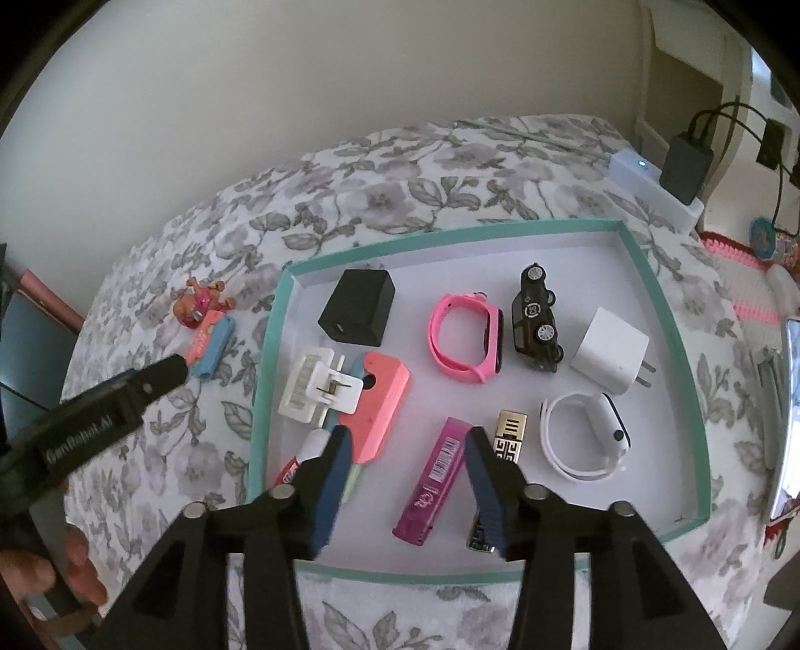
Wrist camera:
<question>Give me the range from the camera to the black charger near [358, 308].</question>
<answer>8.2 in</answer>
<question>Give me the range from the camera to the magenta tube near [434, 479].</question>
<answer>6.5 in</answer>
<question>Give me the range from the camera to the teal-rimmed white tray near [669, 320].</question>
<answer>5.9 in</answer>
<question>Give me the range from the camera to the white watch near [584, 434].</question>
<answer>6.4 in</answer>
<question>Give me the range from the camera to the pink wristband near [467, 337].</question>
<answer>8.2 in</answer>
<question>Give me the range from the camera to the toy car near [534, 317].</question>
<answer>6.7 in</answer>
